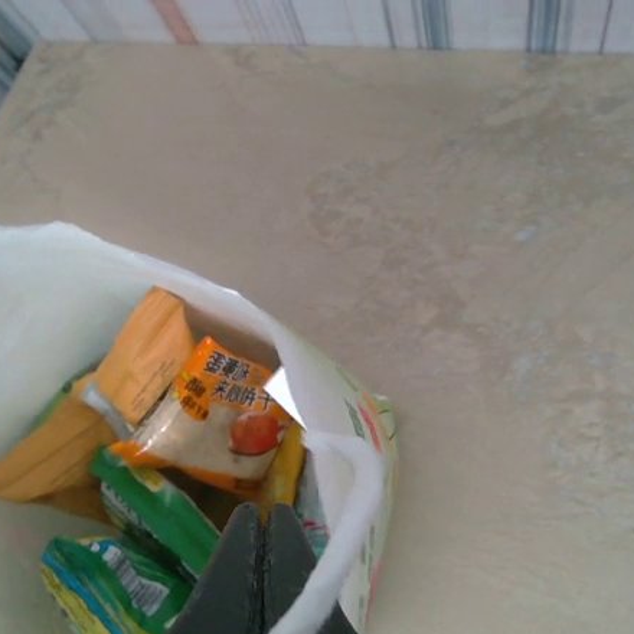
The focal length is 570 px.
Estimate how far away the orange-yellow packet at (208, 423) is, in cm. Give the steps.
Real size: about 6.5 cm
Opposite edges: (183, 470), (244, 359)
Size in the image = sqrt((244 - 183)^2 + (470 - 359)^2) = 127 px
Depth = focal length * real size / size in the image = 570 * 6.5 / 127 = 29.2 cm
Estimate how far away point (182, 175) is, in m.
0.55
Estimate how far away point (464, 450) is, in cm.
37.2
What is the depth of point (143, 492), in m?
0.27
